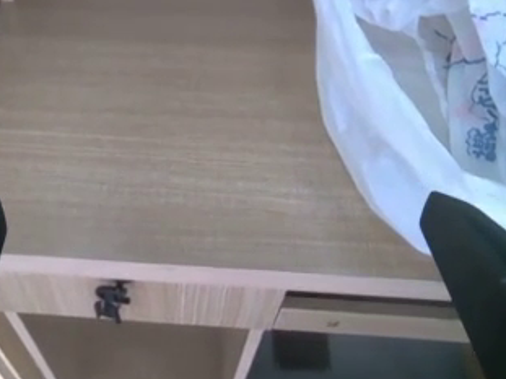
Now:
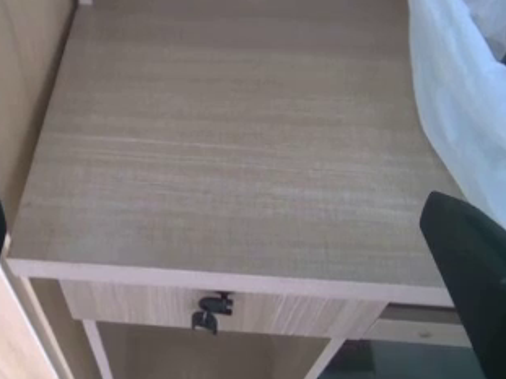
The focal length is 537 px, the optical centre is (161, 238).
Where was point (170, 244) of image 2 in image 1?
[60, 233]
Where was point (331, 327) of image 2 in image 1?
[239, 317]
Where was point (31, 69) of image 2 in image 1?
out of view
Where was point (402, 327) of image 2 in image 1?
[309, 316]
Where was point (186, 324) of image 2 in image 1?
[92, 314]
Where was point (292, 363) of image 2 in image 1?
[231, 358]
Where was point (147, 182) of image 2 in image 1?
[45, 174]
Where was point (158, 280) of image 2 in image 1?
[49, 269]
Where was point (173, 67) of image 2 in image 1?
[85, 62]
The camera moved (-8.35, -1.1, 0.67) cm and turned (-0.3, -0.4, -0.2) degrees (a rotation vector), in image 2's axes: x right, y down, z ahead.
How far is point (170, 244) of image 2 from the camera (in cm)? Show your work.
Match in image 1: (60, 233)
Lens distortion: small
With the camera's turn undone = (60, 233) rotated by (0.3, 0.4, 0.2) degrees = (64, 230)
Shift in x = 64 - 170 = -106 px
Pixels from centre = 64 - 161 = -97 px
Depth = (focal length * move right - pixels from centre * move ahead) / shift = (537 * (-8.35) - (-97) * 0.67) / (-106) = (-4483.95 - (-64.99)) / (-106) = -4418.96 / (-106) = 41.7 cm
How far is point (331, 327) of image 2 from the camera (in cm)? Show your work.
Match in image 1: (239, 317)
Lens distortion: small
With the camera's turn undone = (239, 317) rotated by (0.3, 0.4, 0.2) degrees = (242, 314)
Shift in x = 242 - 331 = -89 px
Pixels from centre = 242 - 161 = 81 px
Depth = (focal length * move right - pixels from centre * move ahead) / shift = (537 * (-8.35) - 81 * 0.67) / (-89) = (-4483.95 - 54.27) / (-89) = -4538.22 / (-89) = 51.0 cm
